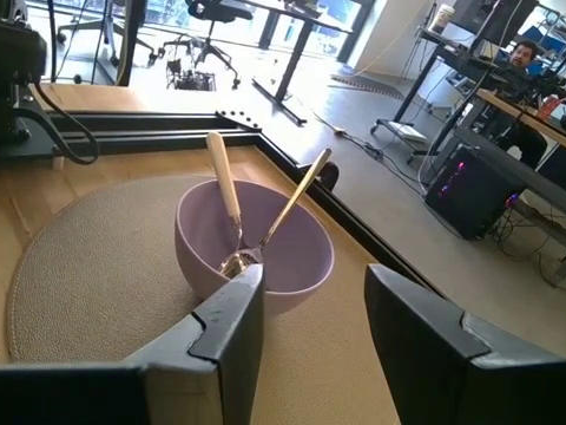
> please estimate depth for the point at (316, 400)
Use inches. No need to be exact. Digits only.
12
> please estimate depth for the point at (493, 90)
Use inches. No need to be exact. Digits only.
110
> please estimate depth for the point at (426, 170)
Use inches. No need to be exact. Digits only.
125
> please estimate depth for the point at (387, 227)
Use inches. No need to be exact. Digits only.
91
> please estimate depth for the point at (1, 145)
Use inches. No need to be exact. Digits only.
15
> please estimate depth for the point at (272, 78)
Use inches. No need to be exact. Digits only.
142
